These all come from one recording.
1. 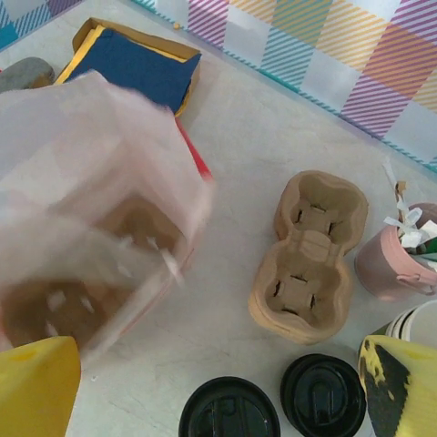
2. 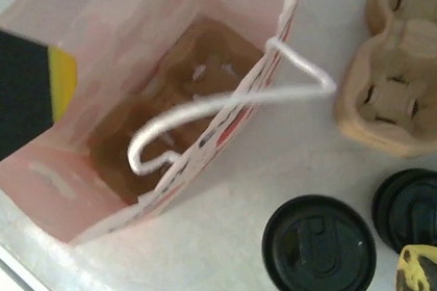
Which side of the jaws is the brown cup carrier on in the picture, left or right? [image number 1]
right
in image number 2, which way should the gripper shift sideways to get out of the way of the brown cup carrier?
left
